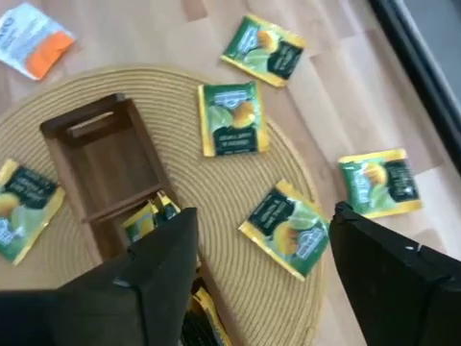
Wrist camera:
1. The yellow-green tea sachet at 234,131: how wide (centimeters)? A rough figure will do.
7
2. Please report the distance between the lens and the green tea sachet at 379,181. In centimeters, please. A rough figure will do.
32
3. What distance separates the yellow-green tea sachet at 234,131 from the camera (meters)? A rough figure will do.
0.31
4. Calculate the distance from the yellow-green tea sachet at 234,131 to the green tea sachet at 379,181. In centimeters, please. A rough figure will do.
16
